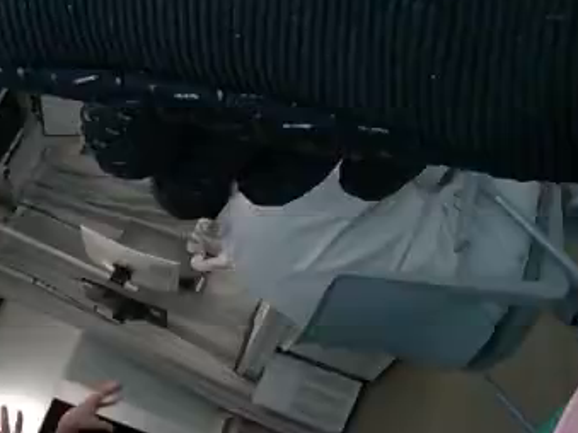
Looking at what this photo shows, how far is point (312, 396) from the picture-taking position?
12.941 ft

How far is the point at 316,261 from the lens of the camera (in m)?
1.346

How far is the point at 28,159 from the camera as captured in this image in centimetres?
483.9

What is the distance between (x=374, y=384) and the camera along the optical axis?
401.4 centimetres

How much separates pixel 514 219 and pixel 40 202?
13.126ft

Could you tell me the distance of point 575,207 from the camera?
152.3 cm

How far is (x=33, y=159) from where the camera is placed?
4857mm

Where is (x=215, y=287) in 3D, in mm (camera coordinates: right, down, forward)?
(-484, 465, 4456)

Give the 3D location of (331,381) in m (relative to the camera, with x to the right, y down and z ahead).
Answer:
(0.240, 0.950, 3.962)

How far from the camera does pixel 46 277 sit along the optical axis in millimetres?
4220

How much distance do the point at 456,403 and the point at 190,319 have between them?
1.956 meters

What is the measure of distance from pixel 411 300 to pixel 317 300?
0.585 ft

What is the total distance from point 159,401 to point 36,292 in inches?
41.40

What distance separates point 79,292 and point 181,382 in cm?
86.9

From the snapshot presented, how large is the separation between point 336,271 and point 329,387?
2.773 metres

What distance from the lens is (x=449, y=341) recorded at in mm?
1453

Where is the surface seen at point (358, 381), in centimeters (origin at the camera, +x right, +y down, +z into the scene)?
(39.7, 95.6, 400.5)

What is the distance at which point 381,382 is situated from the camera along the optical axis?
12.775 feet

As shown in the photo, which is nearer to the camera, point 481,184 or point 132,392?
point 481,184
